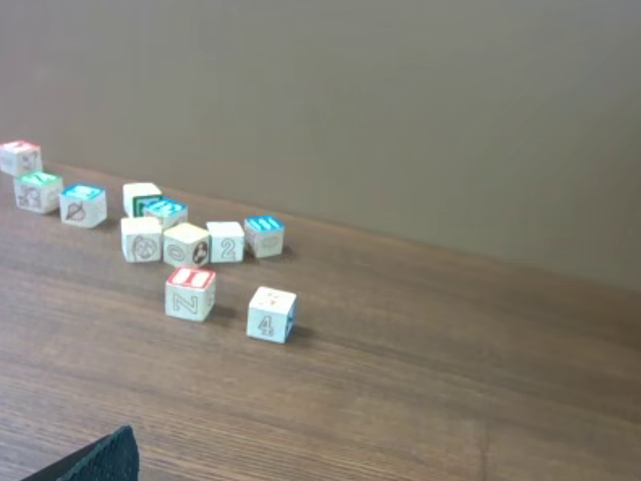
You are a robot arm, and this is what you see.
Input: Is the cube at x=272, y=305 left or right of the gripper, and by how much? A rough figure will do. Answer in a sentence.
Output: The off-center distance of the cube at x=272, y=305 from the gripper centerline is 4 inches left.
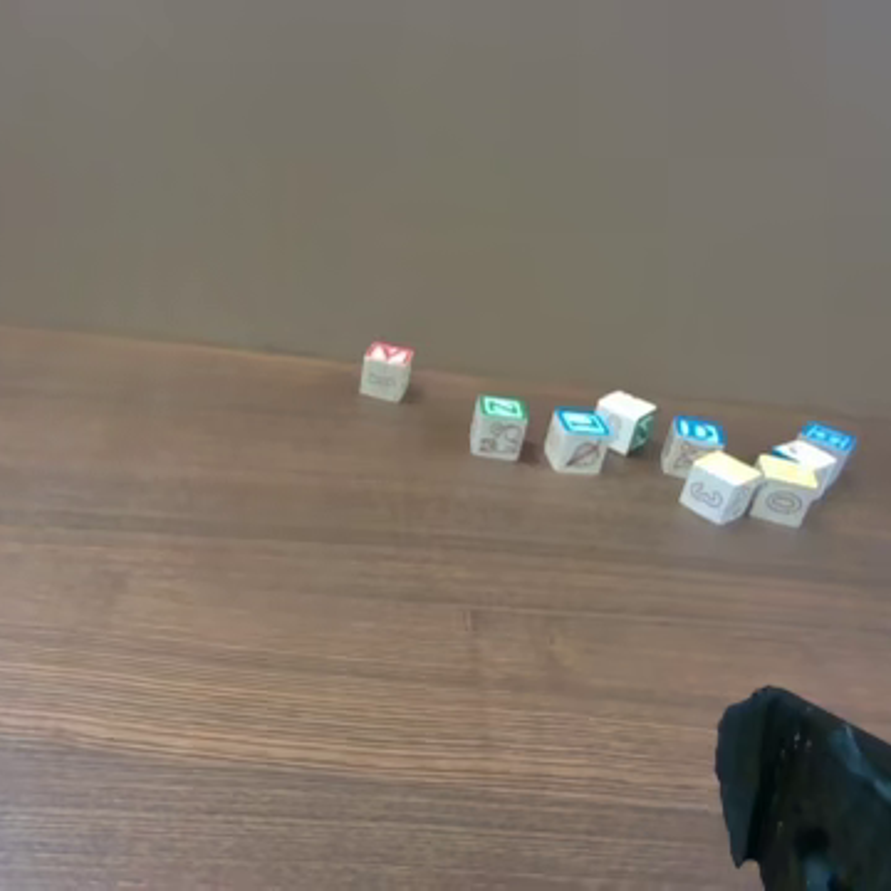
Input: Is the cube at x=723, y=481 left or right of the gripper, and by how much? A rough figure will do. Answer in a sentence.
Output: The off-center distance of the cube at x=723, y=481 from the gripper centerline is 9 inches right.
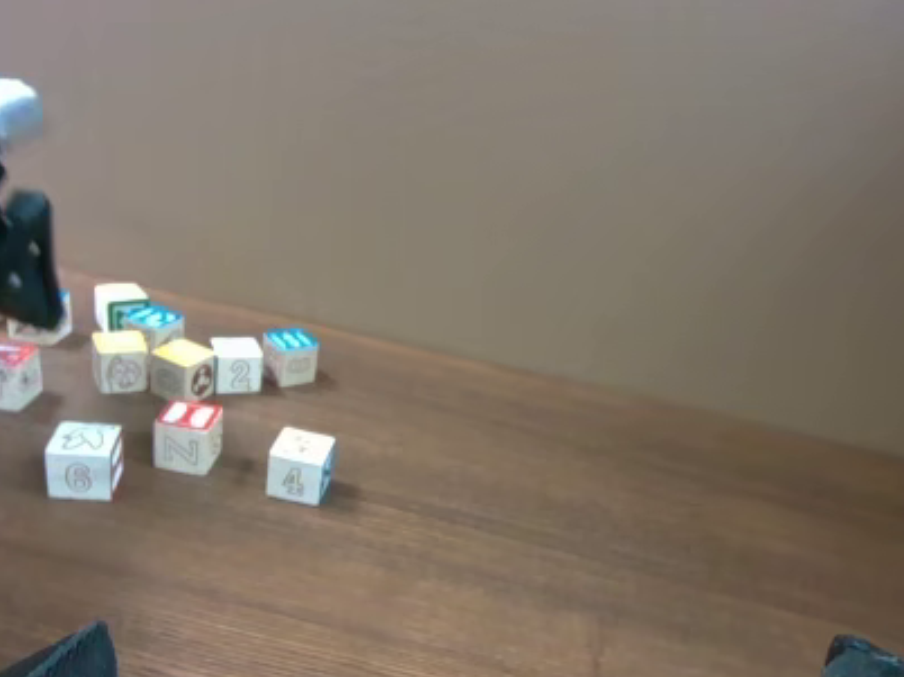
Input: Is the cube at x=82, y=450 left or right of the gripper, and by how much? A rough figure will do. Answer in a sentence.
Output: The off-center distance of the cube at x=82, y=450 from the gripper centerline is 8 inches left.
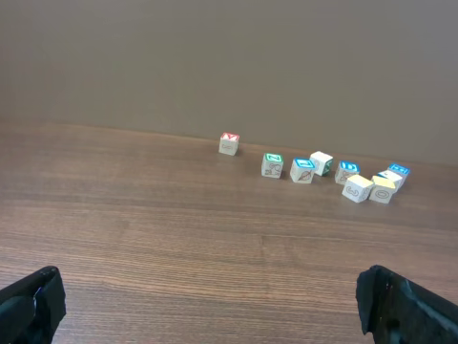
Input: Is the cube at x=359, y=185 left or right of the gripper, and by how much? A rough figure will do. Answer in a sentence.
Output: The off-center distance of the cube at x=359, y=185 from the gripper centerline is 9 inches right.
